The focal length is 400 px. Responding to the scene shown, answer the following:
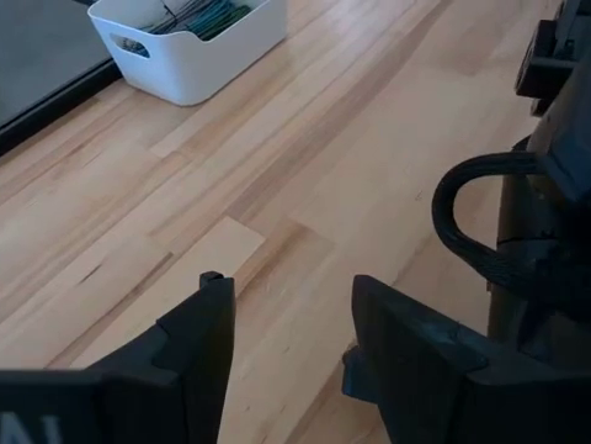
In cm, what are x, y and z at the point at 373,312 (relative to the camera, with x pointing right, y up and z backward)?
(1.7, -2.0, -9.1)

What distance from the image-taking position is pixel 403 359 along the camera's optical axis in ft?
0.26

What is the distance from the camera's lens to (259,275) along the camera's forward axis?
0.28m

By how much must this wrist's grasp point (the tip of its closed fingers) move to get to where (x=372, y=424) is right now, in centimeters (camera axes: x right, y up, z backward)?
(4.1, -9.1, -11.1)

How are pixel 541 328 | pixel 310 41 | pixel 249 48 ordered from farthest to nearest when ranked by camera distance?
pixel 310 41, pixel 249 48, pixel 541 328

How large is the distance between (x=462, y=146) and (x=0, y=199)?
0.42 meters

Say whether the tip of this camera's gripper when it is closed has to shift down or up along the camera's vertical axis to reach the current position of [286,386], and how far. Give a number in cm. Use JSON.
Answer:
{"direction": "down", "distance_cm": 7.7}

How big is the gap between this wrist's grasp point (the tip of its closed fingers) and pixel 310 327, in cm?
15.6

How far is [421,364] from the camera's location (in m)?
0.07

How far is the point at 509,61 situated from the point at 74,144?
454 mm

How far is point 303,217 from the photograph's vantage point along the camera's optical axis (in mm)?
314

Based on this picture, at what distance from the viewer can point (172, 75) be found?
38.5 cm

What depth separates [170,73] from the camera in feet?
1.25

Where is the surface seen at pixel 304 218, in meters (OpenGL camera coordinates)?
(0.006, 0.002, -0.313)

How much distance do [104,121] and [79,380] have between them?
440 mm

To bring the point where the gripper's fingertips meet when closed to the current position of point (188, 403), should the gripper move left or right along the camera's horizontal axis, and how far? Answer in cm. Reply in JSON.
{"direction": "left", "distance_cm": 1.7}

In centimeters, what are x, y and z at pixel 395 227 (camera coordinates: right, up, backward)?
(7.4, -0.4, -30.3)

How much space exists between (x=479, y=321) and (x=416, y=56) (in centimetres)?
30.5

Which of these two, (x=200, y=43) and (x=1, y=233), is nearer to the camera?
(x=1, y=233)

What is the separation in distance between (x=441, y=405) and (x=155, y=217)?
11.61 inches

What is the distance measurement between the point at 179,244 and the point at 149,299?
0.05 metres

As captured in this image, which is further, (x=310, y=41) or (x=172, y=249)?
(x=310, y=41)

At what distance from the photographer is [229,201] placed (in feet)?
1.08

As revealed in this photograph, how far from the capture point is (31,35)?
2.45 metres

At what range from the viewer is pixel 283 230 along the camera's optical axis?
308 millimetres

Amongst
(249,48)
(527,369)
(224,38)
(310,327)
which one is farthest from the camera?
(249,48)

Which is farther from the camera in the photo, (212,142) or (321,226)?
(212,142)
